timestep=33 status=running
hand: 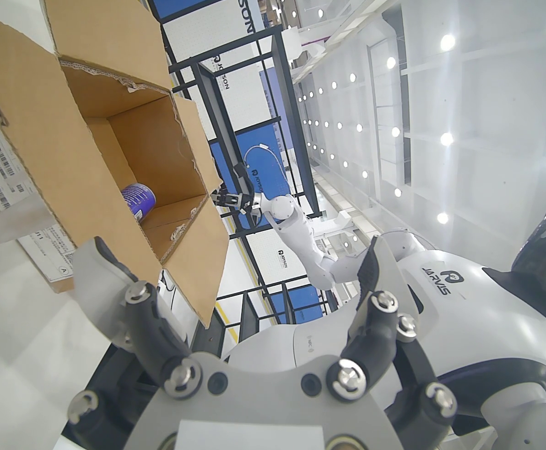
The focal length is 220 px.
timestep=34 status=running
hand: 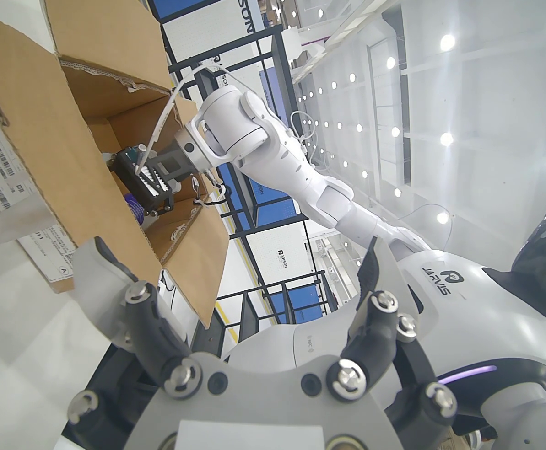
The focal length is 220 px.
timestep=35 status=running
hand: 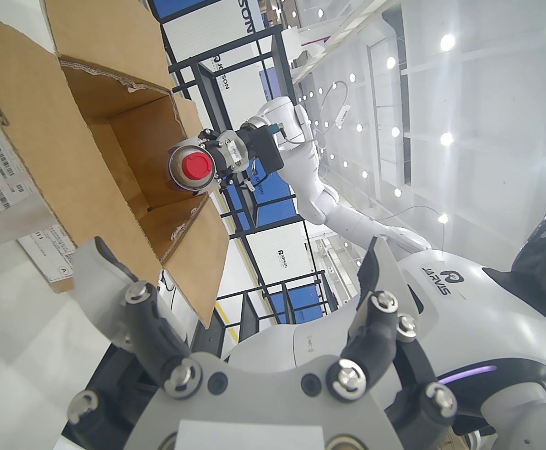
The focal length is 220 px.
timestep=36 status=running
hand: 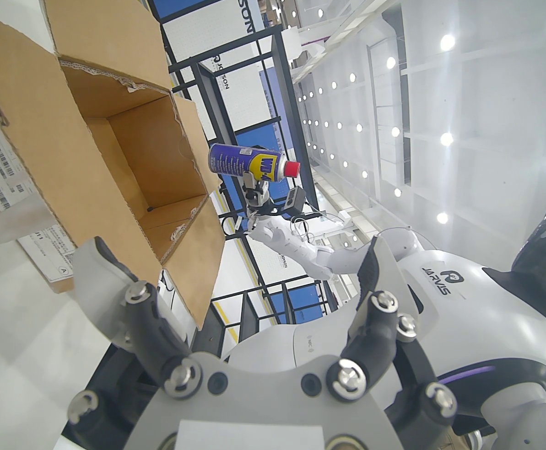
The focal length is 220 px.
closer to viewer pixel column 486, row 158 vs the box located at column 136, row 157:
the box located at column 136, row 157
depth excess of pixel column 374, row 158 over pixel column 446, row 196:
3.7 ft
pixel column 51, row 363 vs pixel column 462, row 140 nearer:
pixel column 51, row 363
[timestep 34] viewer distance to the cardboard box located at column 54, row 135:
0.4 ft
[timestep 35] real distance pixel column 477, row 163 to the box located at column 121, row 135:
18.5 ft
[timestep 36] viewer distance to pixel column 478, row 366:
0.9 ft
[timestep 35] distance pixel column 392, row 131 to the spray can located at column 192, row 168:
20.1 ft
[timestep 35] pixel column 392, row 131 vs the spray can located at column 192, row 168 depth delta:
16.1 ft
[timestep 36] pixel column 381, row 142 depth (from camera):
17.2 ft
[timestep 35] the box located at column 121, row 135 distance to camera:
1.5 ft
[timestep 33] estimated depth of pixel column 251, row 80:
8.7 ft
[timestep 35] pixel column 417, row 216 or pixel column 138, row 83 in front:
pixel column 138, row 83
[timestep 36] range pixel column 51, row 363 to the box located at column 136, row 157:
1.3 ft
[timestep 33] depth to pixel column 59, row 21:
0.6 ft
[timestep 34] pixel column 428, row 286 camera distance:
1.2 ft
